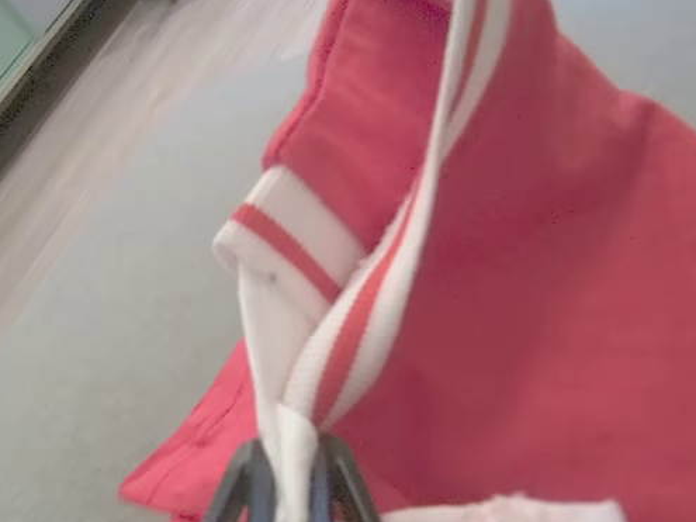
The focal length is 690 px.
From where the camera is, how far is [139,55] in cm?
218.5

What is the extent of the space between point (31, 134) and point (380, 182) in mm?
2475

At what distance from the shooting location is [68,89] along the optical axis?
7.919ft

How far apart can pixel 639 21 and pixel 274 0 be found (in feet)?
5.31

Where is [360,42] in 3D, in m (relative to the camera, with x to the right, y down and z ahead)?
(0.002, -0.038, 0.134)

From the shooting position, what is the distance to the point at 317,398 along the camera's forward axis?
105 mm

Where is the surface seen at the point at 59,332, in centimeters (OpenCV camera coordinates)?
(-19.4, 4.6, 45.2)

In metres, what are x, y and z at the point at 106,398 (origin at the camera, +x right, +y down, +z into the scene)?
(-0.134, 0.075, 0.368)

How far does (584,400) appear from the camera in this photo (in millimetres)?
173

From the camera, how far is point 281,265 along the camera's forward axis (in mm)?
118

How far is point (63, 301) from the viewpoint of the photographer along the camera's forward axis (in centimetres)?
48.3

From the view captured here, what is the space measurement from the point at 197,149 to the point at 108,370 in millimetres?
199

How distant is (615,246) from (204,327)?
0.748 ft

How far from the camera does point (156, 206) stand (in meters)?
0.49

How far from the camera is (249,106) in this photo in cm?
52.8

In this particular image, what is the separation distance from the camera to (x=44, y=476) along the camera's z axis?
358mm
